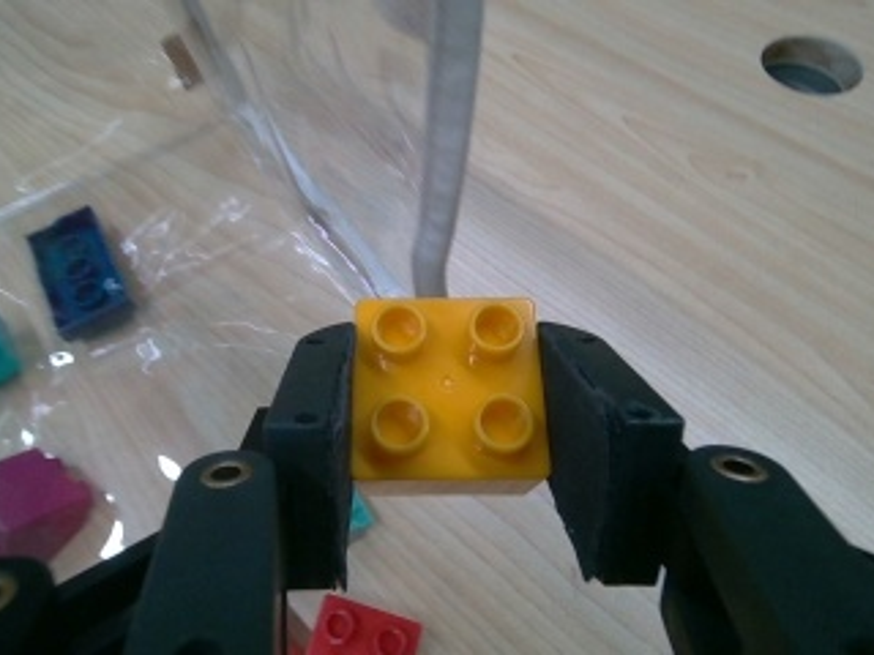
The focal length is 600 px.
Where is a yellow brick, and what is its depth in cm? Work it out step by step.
Position in the image: (446, 383)
Edges: (450, 301), (450, 489)
Apparent size = 489 − 301 = 188 px
True size ≈ 3.3 cm
Distance = focal length × true size / apparent size = 600 × 3.3 / 188 = 10.5 cm
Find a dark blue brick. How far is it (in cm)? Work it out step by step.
Position in the image: (83, 287)
Edges: (44, 289), (110, 262)
Apparent size = √((110 − 44)² + (289 − 262)²) = 71 px
True size ≈ 3.0 cm
Distance = focal length × true size / apparent size = 600 × 3.0 / 71 = 25.4 cm
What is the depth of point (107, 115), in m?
0.33
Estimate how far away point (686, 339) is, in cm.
23.9
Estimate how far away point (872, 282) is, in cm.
24.6
